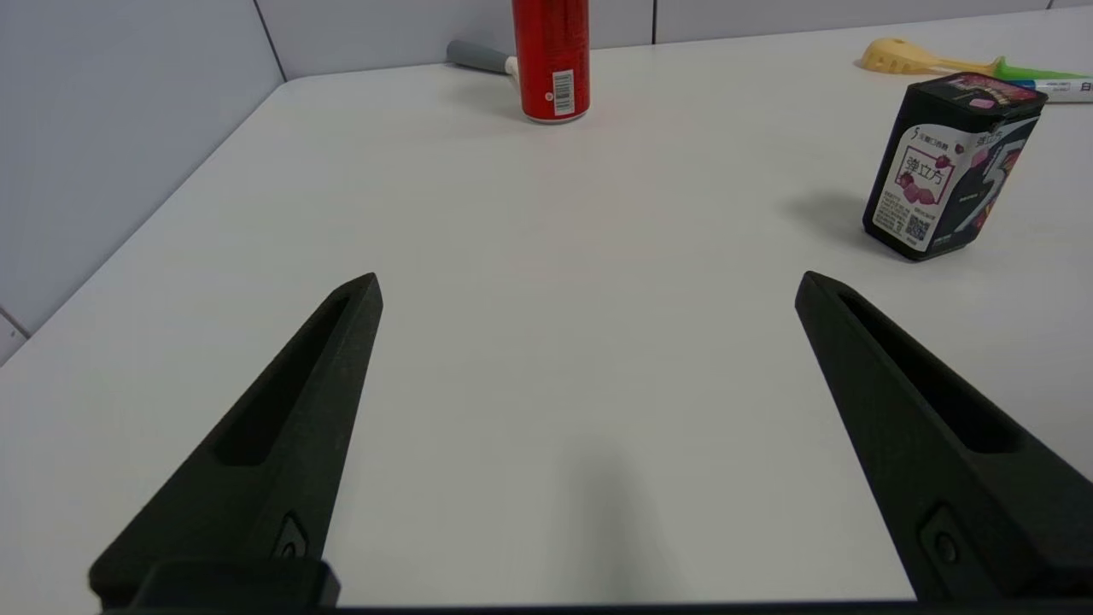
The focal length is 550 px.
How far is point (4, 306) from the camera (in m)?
0.293
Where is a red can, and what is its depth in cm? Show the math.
Location: (552, 24)
Opposite edges: (517, 61), (588, 60)
Apparent span = √((588 - 517)² + (61 - 60)²) = 71 px
Real span ≈ 5.5 cm
Distance = focal length × real span / apparent span = 550 × 5.5 / 71 = 42.6 cm
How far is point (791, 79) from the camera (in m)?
0.483
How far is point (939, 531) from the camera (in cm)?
7.7
